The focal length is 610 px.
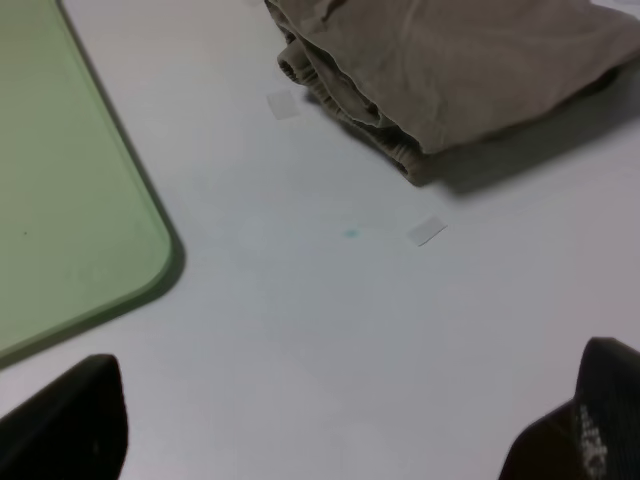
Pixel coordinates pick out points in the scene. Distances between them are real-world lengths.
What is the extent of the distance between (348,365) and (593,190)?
0.21 metres

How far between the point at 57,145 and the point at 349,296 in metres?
0.25

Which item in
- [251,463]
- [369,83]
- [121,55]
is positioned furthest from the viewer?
[121,55]

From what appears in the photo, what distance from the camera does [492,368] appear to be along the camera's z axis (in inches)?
14.06

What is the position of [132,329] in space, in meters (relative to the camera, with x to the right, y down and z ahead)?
(-0.114, 0.056, 0.375)

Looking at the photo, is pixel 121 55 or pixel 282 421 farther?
pixel 121 55

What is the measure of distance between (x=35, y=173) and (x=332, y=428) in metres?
0.28

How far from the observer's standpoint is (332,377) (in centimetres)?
35.6

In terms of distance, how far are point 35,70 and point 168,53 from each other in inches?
4.21

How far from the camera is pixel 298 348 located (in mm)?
367

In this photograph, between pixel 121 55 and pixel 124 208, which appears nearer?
pixel 124 208

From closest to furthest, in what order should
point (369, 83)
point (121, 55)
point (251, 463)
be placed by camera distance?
1. point (251, 463)
2. point (369, 83)
3. point (121, 55)

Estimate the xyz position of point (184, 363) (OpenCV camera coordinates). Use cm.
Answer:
(-8.0, 7.4, 36.2)

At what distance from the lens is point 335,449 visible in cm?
33.3

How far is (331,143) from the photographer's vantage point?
454 millimetres

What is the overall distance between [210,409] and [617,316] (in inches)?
9.80

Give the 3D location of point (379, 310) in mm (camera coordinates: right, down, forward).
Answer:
(38, 45, 379)

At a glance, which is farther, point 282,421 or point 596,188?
point 596,188

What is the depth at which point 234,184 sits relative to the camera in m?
0.44

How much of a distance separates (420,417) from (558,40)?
28.0 centimetres

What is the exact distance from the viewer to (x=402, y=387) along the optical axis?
0.35 meters

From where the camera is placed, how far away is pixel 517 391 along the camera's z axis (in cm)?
34.9

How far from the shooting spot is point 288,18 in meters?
0.43
